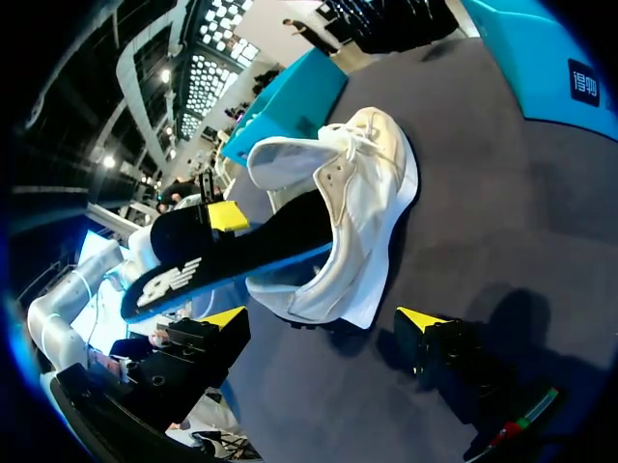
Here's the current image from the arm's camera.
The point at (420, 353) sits 7.2cm from the camera.
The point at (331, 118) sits 41.9cm from the camera.
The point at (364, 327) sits 18.9cm from the camera.
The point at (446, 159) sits 19.4cm from the camera.
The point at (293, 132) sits 38.3cm from the camera.
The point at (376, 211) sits 18.0cm from the camera.
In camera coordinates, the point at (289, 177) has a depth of 16.6cm.
